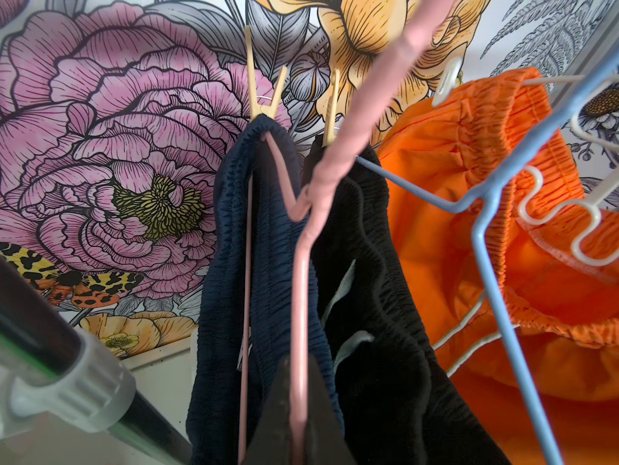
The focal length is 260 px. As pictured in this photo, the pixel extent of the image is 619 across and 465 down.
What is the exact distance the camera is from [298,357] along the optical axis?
81 millimetres

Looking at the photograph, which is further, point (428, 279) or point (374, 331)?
point (428, 279)

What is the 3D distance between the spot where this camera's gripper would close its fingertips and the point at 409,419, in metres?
0.061

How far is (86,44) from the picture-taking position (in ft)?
0.648

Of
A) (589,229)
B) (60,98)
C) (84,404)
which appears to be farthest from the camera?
(60,98)

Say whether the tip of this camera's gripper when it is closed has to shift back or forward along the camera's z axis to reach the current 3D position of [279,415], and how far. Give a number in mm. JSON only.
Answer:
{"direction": "back", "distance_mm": 28}

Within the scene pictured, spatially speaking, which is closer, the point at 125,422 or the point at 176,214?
the point at 125,422

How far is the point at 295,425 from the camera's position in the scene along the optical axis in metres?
0.069

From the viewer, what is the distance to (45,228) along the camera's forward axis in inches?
10.65

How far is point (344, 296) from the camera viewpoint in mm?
182

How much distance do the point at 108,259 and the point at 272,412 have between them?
360 mm

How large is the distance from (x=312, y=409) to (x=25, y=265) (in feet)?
1.283

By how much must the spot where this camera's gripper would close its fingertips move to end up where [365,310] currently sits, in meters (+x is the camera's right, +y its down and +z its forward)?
(0.037, -0.003, 0.066)

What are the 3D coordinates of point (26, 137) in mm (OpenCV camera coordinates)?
(-247, -78, 216)

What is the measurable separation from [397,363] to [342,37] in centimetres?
30.1

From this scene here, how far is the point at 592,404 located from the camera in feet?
0.660

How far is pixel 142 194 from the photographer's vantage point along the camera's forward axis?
0.966 ft

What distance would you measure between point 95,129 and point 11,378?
0.217 meters

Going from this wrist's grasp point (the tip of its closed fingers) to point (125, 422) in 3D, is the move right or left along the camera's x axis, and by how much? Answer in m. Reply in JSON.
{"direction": "left", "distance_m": 0.096}

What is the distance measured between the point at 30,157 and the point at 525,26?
0.626 metres

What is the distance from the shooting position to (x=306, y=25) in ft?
0.851

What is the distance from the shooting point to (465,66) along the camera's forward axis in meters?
0.381

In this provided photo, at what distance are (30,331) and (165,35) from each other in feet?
0.771

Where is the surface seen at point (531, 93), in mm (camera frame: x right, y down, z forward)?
(166, -97, 197)

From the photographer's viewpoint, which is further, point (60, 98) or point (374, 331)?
point (60, 98)

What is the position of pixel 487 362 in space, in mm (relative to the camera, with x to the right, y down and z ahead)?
(183, 124, 278)

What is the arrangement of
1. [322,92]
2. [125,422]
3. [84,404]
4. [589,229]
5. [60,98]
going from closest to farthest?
[84,404], [125,422], [589,229], [60,98], [322,92]
